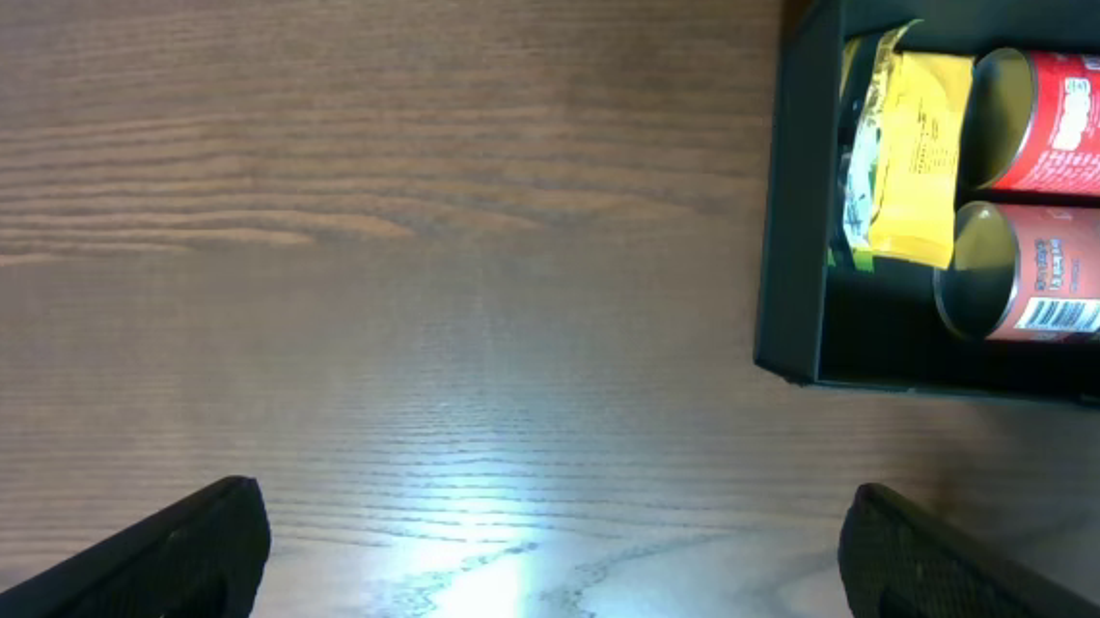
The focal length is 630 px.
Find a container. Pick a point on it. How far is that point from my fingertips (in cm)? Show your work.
Where the fingertips would meet: at (542, 512), depth ≈ 9.5 cm
Container: at (1066, 107), depth ≈ 27.6 cm
Forward = object depth − fingertip depth = 27.6 − 9.5 = 18.1 cm
Right of the fingertips ≈ 23.2 cm
Down from the fingertips ≈ -11.5 cm
Distance = √(forward² + right² + down²) = √(18.1² + 23.2² + (-11.5)²) = 31.6 cm
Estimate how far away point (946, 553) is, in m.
0.071
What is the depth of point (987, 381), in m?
0.342
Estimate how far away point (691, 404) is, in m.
0.355
